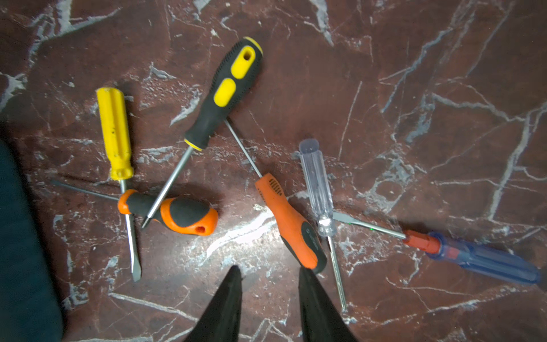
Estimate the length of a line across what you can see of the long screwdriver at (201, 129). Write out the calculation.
Real span: about 15.5 cm
Opposite edges: (144, 227), (255, 41)
Span in the image = sqrt((255 - 144)^2 + (227 - 41)^2) = 217 px
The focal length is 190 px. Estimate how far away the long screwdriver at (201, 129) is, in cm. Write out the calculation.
Distance from the camera = focal length * real span / span in the image = 190 * 15.5 / 217 = 13.6 cm
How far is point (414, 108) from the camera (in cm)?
15.3
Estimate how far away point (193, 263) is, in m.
0.181
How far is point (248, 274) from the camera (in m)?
0.179
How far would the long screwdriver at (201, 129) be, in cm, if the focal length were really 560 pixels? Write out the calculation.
Distance from the camera = focal length * real span / span in the image = 560 * 15.5 / 217 = 40.0 cm
